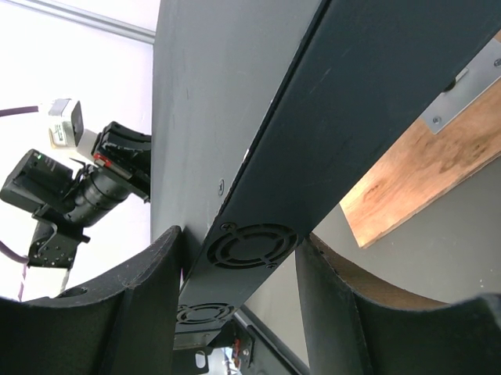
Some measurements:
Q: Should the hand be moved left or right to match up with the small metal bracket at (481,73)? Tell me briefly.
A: Easy: right.
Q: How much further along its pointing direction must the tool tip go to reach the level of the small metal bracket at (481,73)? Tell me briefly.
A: Roughly 21.1 centimetres.
